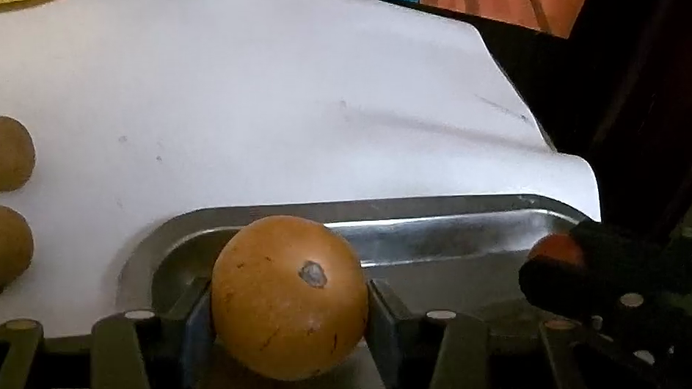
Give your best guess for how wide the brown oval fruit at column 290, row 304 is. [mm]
41 mm
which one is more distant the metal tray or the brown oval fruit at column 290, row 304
the metal tray
